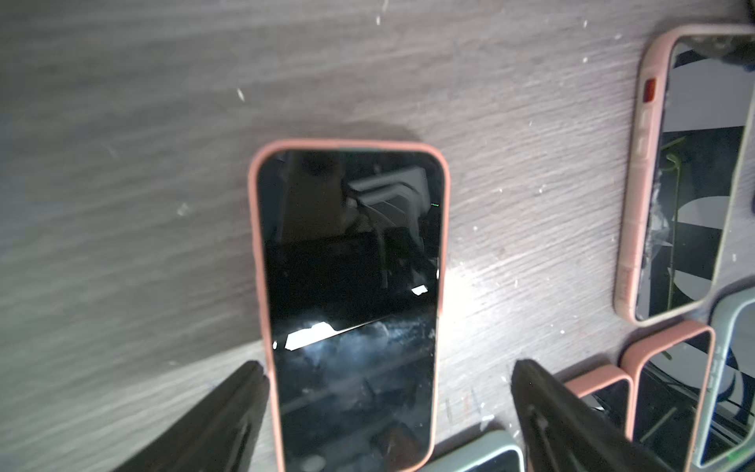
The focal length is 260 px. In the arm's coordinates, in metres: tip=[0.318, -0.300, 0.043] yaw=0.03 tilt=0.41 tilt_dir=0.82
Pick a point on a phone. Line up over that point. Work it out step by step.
Phone: pixel (351, 286)
Spot straight below the gripper: (371, 346)
Offset right in the image ~ -0.008 m
Offset up in the image ~ 0.026 m
Image right, in the arm's axes = (cos(yaw), sin(yaw)) = (cos(0.03), sin(0.03)) = (1.000, 0.030)
Image up, in the arm's axes = (-sin(yaw), cos(yaw)) = (-0.030, 1.000)
Move = offset right * image right + offset up * image up = -0.008 * (1.000, 0.030) + 0.026 * (-0.030, 1.000) = (-0.009, 0.026) m
Goal = tip + move = (0.318, -0.300) + (-0.009, 0.026) = (0.309, -0.274) m
Distance to move = sqrt((-0.009)**2 + 0.026**2) = 0.028 m
Lined up before moving (within 0.02 m)? 0.028 >= 0.02, so no
